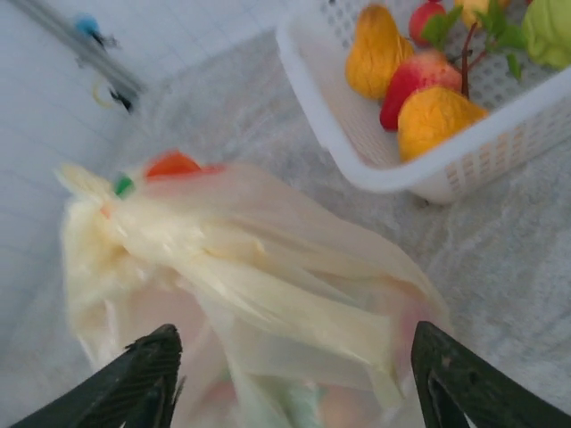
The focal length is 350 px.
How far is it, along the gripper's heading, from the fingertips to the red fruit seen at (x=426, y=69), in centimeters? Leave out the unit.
23

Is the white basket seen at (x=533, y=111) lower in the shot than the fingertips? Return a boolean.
False

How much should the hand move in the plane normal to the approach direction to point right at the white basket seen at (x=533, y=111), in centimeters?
11 right, 5 up

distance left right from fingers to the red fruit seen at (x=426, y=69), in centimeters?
11 right

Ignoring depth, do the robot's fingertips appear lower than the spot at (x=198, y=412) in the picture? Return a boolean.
False

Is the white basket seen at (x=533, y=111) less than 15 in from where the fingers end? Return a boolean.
True

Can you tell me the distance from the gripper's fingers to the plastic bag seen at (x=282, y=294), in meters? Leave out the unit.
0.04

